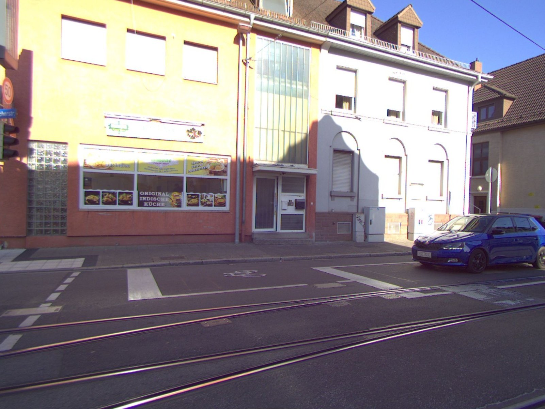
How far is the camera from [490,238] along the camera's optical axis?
8.24 metres

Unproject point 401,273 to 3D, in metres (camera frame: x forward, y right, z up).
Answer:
(7.52, 2.91, -1.49)

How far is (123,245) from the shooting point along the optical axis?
1005 centimetres

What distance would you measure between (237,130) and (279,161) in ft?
6.30

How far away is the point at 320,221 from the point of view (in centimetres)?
1313

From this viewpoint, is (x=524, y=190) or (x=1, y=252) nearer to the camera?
(x=1, y=252)

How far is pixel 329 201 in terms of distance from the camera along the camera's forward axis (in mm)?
13506

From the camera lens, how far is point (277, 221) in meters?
12.5

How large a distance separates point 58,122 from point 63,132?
29 cm

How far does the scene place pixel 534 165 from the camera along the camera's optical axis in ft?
70.1

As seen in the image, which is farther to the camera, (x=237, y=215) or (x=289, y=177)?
(x=289, y=177)

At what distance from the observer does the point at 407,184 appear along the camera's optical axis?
14.9m

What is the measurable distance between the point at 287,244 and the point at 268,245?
0.84 m

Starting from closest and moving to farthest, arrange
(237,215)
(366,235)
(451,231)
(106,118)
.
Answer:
(451,231) → (106,118) → (237,215) → (366,235)

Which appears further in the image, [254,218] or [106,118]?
[254,218]

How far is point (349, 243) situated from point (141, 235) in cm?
730

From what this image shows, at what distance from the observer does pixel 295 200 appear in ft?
41.8

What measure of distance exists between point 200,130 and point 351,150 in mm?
6252

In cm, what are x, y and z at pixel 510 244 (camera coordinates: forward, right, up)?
(846, 604, -98)

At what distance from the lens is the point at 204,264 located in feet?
27.8

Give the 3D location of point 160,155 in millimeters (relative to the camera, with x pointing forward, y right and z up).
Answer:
(10809, -3598, 1493)

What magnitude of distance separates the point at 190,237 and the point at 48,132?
4.95 metres

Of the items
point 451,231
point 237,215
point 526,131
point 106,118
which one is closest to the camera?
point 451,231
